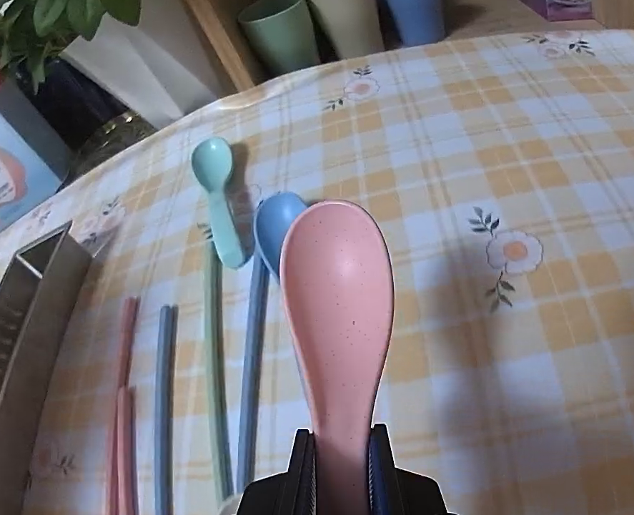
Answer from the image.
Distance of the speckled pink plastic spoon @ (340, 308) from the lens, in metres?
0.128 metres from the camera.
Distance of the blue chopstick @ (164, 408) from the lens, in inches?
Looks like 8.9 inches.
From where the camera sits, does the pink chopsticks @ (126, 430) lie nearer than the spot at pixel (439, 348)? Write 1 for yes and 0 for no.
0
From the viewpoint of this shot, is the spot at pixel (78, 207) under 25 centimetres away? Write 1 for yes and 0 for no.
0
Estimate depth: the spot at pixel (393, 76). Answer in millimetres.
It's 373 millimetres away.
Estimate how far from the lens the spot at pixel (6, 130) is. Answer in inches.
Close to 20.2 inches.
